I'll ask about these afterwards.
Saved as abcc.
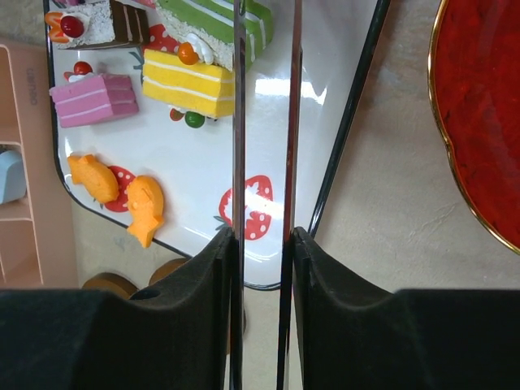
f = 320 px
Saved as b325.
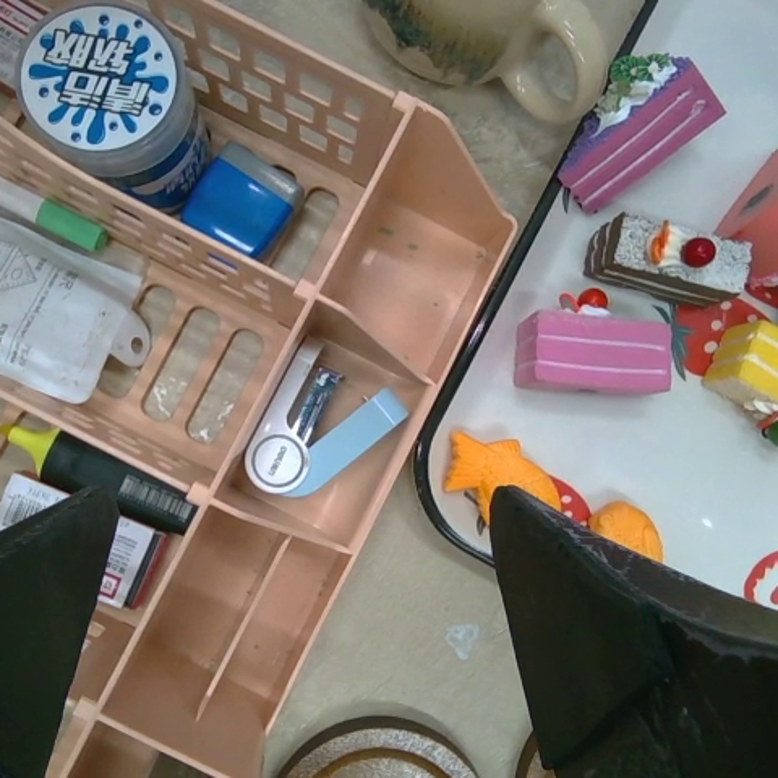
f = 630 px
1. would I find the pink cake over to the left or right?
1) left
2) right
2
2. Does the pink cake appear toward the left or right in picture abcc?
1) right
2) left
2
